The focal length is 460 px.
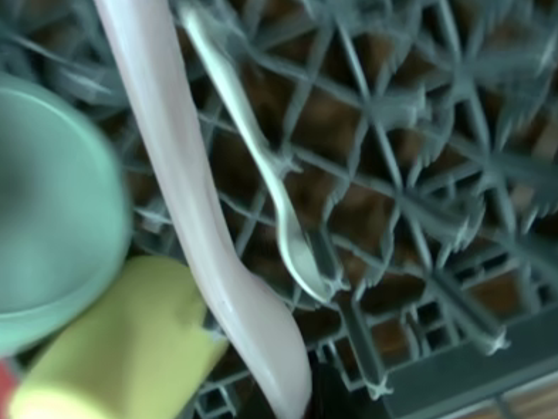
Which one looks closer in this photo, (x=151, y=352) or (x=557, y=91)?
(x=151, y=352)

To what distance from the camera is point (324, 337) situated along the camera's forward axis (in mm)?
275

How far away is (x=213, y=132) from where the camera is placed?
247 millimetres

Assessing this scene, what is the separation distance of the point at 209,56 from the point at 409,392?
0.213 metres

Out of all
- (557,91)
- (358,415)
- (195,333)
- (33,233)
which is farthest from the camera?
(557,91)

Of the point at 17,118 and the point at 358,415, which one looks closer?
the point at 358,415

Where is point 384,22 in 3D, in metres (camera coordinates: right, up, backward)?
(0.055, 0.097, -0.237)

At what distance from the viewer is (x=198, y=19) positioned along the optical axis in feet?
0.762

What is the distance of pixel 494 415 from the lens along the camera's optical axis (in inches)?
8.80

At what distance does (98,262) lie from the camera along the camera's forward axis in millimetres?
185

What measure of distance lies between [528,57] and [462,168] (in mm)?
68

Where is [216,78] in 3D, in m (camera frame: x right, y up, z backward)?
(-0.031, 0.065, -0.232)

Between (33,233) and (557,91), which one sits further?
(557,91)

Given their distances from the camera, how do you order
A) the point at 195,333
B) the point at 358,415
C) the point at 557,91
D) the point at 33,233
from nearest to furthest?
1. the point at 358,415
2. the point at 33,233
3. the point at 195,333
4. the point at 557,91

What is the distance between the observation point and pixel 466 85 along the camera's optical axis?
24.4cm

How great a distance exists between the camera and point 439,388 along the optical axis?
253mm

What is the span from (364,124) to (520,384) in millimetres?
160

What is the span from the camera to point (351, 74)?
0.243 meters

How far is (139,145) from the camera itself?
0.250 meters

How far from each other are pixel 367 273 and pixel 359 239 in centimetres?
2.1

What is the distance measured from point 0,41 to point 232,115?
12.1cm

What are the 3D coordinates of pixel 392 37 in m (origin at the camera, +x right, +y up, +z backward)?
(0.060, 0.090, -0.238)

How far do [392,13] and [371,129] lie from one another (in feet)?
0.197
